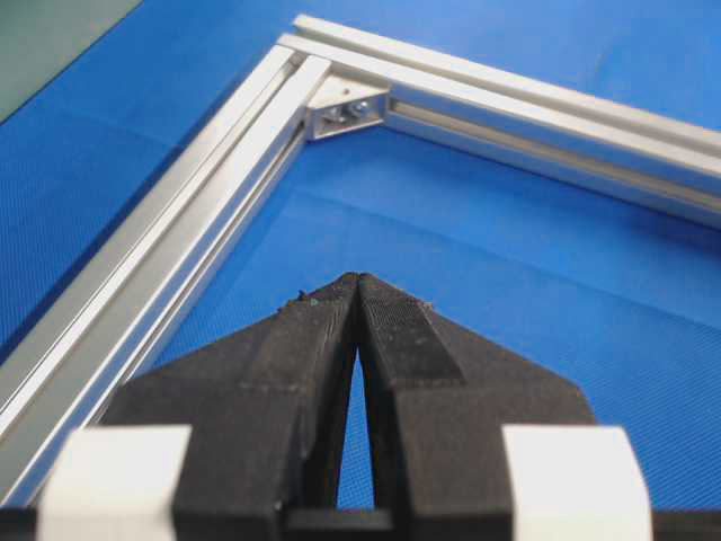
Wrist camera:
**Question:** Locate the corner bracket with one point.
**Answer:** <349, 111>

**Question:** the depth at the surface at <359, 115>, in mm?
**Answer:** 332

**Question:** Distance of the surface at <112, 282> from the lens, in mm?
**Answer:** 249

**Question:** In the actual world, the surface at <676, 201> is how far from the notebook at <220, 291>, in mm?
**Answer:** notebook not found

